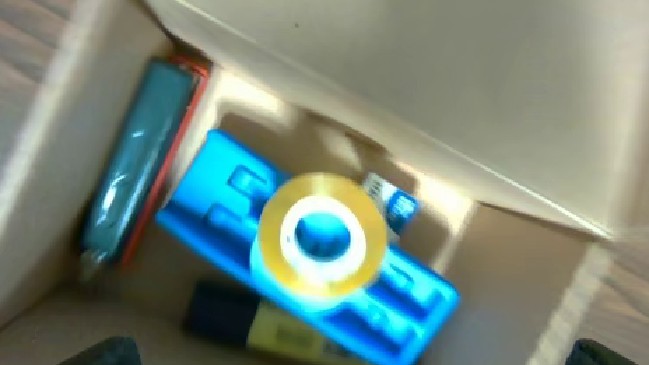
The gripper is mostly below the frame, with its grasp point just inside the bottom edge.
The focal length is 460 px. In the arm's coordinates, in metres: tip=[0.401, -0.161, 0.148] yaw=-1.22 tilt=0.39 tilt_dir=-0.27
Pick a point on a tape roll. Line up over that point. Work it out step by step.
Tape roll: at (322, 224)
Where the gripper would land: (290, 248)
Gap right in the image ≈ 0.015 m
Gap up in the image ≈ 0.008 m
Image right, in the arm's axes = (cos(yaw), sin(yaw)) = (cos(-1.22), sin(-1.22)) = (0.344, -0.939)
Image up, in the arm's axes = (-sin(yaw), cos(yaw)) = (0.939, 0.344)
Move = gap right × image right + gap up × image up = 0.015 × (0.344, -0.939) + 0.008 × (0.939, 0.344) = (0.013, -0.011) m
Goal = tip + move = (0.401, -0.161) + (0.013, -0.011) = (0.414, -0.172) m
Length of the move = √(0.013² + (-0.011)²) = 0.017 m
Lined up already (within 0.02 m)? 0.017 < 0.02, so yes
